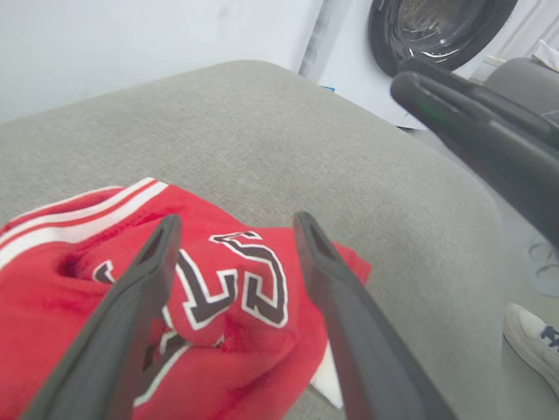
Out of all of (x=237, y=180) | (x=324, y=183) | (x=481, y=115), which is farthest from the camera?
(x=324, y=183)

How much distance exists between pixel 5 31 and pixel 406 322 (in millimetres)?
561

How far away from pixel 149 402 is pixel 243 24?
2.646 ft

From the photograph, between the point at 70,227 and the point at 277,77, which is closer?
the point at 70,227

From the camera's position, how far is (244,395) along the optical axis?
12.8 cm

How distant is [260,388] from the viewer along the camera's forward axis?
0.13 m

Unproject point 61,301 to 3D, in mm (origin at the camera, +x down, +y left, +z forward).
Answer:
(38, 90, 109)

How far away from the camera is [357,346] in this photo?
6.4 centimetres

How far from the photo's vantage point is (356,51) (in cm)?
102.7

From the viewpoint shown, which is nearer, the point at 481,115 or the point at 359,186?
the point at 481,115

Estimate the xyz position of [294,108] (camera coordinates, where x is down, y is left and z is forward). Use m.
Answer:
(-0.148, -0.021, 0.416)

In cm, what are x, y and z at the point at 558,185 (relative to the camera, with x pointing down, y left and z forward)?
(-0.8, -8.7, 9.3)

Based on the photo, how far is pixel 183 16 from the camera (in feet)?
1.76

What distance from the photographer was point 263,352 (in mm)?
136

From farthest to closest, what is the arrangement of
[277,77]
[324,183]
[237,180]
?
[277,77], [324,183], [237,180]

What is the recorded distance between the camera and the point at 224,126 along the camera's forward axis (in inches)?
12.92

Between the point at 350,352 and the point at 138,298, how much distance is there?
0.05m

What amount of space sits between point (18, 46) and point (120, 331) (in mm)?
488

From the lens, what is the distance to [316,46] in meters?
1.06

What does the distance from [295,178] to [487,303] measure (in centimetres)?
21.5

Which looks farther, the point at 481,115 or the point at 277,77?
the point at 277,77

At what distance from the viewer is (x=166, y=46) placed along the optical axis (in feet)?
1.77

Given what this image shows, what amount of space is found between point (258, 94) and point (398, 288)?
1.033 feet
